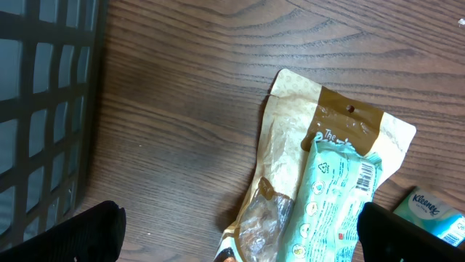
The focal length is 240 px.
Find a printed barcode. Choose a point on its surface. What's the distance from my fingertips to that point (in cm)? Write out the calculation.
Where the fingertips would meet: pixel (231, 215), depth ≈ 9.5 cm
Printed barcode: pixel (367, 169), depth ≈ 21.5 cm
Forward = object depth - fingertip depth = 21.5 - 9.5 = 12.0 cm
Right of the fingertips ≈ 12.3 cm
Down from the fingertips ≈ 0.1 cm
Total distance = √(forward² + right² + down²) = √(12.0² + 12.3² + 0.1²) = 17.2 cm
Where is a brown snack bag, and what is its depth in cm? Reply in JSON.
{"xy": [309, 112], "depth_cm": 21.4}
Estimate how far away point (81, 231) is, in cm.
7.1
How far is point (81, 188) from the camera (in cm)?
23.4
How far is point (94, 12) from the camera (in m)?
0.163
